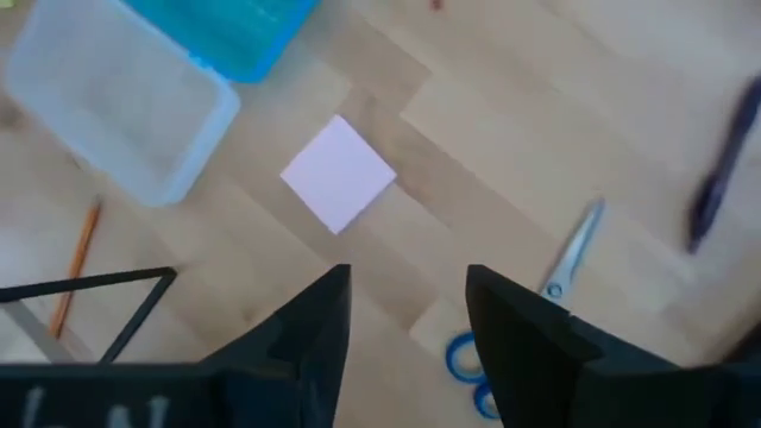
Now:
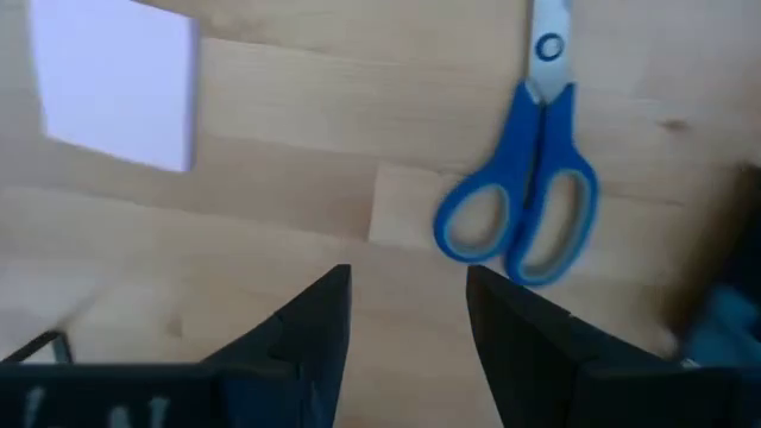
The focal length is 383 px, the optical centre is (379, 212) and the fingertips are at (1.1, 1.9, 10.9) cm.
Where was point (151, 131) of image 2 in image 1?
[335, 206]
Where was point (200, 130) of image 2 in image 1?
[359, 220]
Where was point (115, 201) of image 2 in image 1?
[282, 224]
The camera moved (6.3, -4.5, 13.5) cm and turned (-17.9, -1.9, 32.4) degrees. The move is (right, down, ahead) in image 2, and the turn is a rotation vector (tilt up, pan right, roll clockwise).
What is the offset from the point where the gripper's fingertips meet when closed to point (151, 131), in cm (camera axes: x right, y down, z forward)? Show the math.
Same point in image 1: (335, 206)
Lens distortion: small
With the camera's turn undone = (335, 206) rotated by (17.9, 1.9, -32.4) degrees = (315, 111)
Disparity in x = 315 - 151 = 164 px
Pixels from centre = 315 - 379 = -64 px
Depth = (focal length * move right - pixels from centre * move ahead) / disparity = (383 * 6.3 - (-64) * 13.5) / 164 = (2412.9 - (-864)) / 164 = 3276.9 / 164 = 20.0 cm
Right of the camera: about -12.1 cm
Down from the camera: about -4.3 cm
Offset = (right, down, depth) - fingertips = (-12.1, -4.3, 20.0) - (1.1, 1.9, 10.9) = (-13.2, -6.2, 9.1) cm
Would closing now pinch that exact spot? no
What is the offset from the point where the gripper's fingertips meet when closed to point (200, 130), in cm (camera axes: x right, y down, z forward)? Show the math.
Same point in image 1: (359, 220)
Lens distortion: small
With the camera's turn undone = (359, 220) rotated by (17.9, 1.9, -32.4) degrees = (344, 110)
Disparity in x = 344 - 200 = 144 px
Pixels from centre = 344 - 379 = -35 px
Depth = (focal length * move right - pixels from centre * move ahead) / disparity = (383 * 6.3 - (-35) * 13.5) / 144 = (2412.9 - (-472.5)) / 144 = 2885.4 / 144 = 20.0 cm
Right of the camera = (x - centre x) * depth / focal length = (200 - 379) * 20.0 / 383 = -9.3 cm
Down from the camera = (y - centre y) * depth / focal length = (130 - 212) * 20.0 / 383 = -4.3 cm
Offset = (right, down, depth) - fingertips = (-9.3, -4.3, 20.0) - (1.1, 1.9, 10.9) = (-10.4, -6.2, 9.1) cm
Would closing now pinch that exact spot? no
